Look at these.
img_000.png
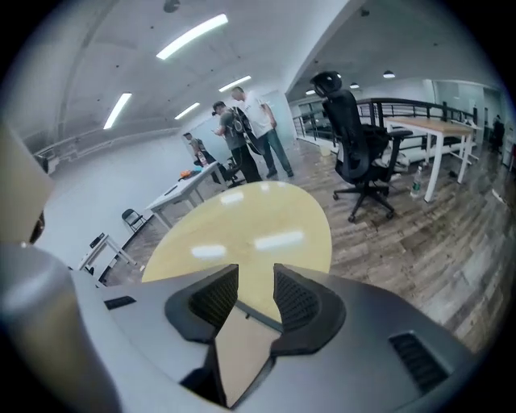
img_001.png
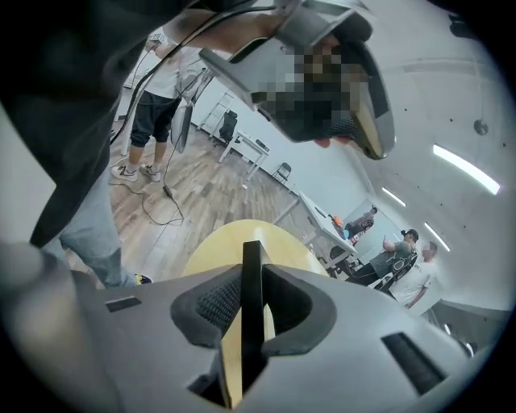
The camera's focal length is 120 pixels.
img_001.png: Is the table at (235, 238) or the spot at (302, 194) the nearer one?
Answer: table at (235, 238)
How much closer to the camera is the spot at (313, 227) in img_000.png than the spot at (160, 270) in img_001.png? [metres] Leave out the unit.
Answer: 0.40
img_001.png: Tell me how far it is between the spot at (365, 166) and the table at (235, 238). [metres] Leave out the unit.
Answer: 5.85
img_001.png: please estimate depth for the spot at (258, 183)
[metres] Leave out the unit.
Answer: 3.16
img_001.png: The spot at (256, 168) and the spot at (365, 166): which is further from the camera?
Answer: spot at (365, 166)
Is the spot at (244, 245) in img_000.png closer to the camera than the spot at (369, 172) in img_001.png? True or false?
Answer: true
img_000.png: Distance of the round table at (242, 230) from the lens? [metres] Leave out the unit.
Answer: 0.33
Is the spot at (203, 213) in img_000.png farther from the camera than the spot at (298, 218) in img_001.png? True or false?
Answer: false
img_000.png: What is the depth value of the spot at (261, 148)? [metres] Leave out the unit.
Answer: 1.95
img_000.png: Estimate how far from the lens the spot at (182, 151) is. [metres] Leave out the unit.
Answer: 5.43
